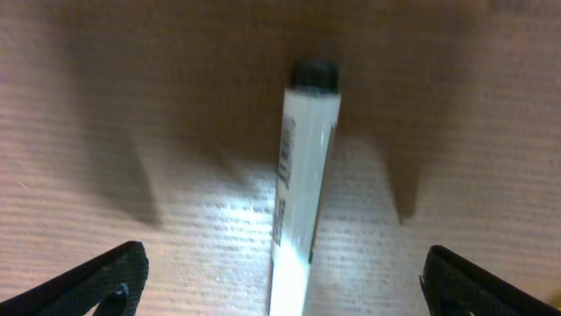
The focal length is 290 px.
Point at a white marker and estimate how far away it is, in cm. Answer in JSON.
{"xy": [312, 96], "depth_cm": 7.8}
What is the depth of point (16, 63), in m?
0.089
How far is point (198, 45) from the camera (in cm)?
8.7
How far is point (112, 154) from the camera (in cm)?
10.0
